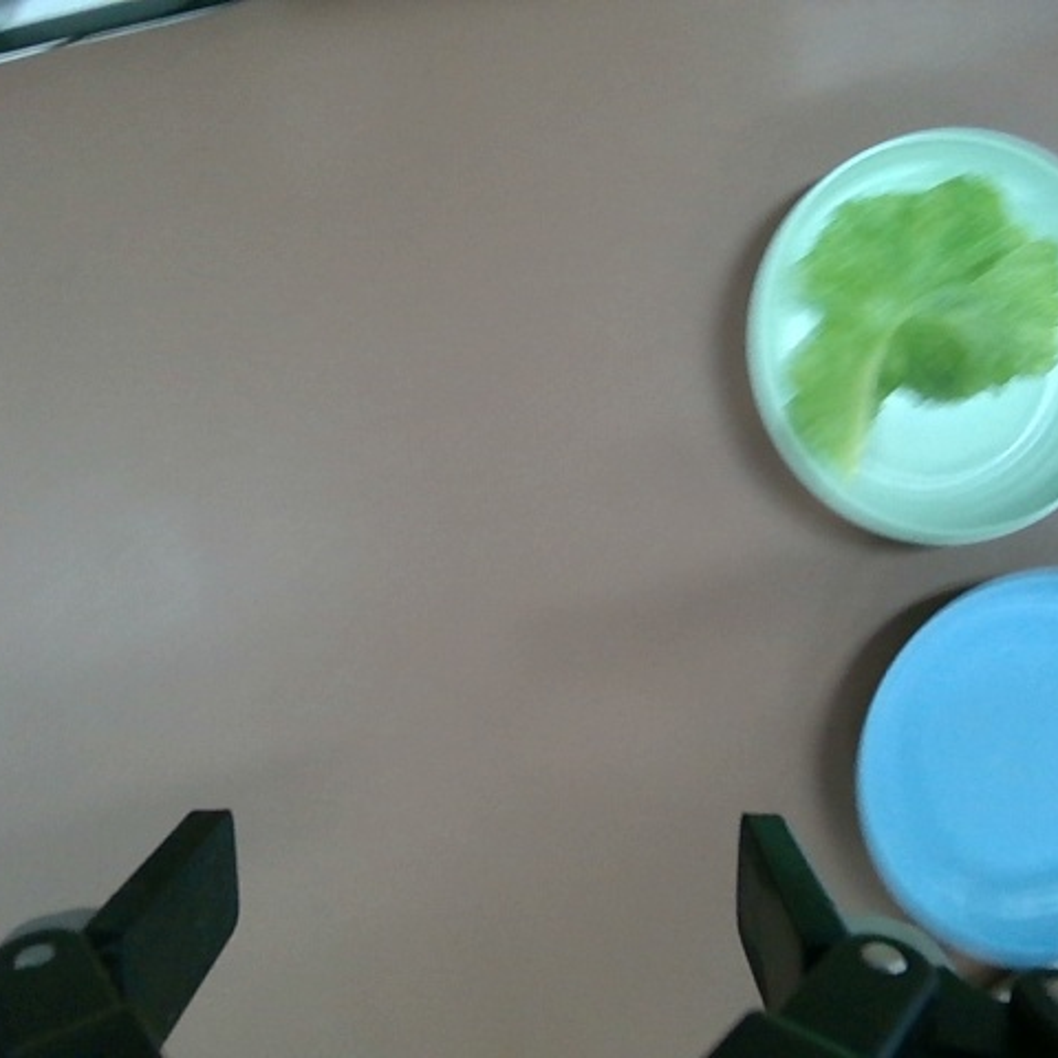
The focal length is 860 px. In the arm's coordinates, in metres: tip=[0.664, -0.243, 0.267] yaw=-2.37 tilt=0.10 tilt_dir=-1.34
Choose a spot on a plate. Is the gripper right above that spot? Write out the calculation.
Plate: pixel (1050, 754)
Going straight down, the gripper lands at: (494, 660)
Offset right in the picture ≈ 0.287 m
Offset up in the picture ≈ -0.058 m
Picture right, in the arm's axes = (cos(yaw), sin(yaw)) = (cos(-2.37), sin(-2.37)) = (-0.717, -0.697)
Picture up, in the arm's axes = (-sin(yaw), cos(yaw)) = (0.697, -0.717)
Move = offset right · picture right + offset up · picture up = 0.287 · (-0.717, -0.697) + (-0.058) · (0.697, -0.717) = (-0.246, -0.158) m
Target = tip + move = (0.664, -0.243) + (-0.246, -0.158) = (0.418, -0.401) m
Length of the move = √((-0.246)² + (-0.158)²) = 0.292 m
Lined up (within 0.02 m)? 0.292 ≥ 0.02, so no
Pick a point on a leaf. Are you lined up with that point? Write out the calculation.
Leaf: pixel (937, 296)
Going straight down, the gripper lands at: (494, 660)
Offset right in the picture ≈ 0.223 m
Offset up in the picture ≈ 0.176 m
Picture right, in the arm's axes = (cos(yaw), sin(yaw)) = (cos(-2.37), sin(-2.37)) = (-0.717, -0.697)
Picture up, in the arm's axes = (-sin(yaw), cos(yaw)) = (0.697, -0.717)
Move = offset right · picture right + offset up · picture up = 0.223 · (-0.717, -0.697) + 0.176 · (0.697, -0.717) = (-0.037, -0.282) m
Target = tip + move = (0.664, -0.243) + (-0.037, -0.282) = (0.627, -0.525) m
Length of the move = √((-0.037)² + (-0.282)²) = 0.284 m
Lined up (within 0.02 m)? 0.284 ≥ 0.02, so no
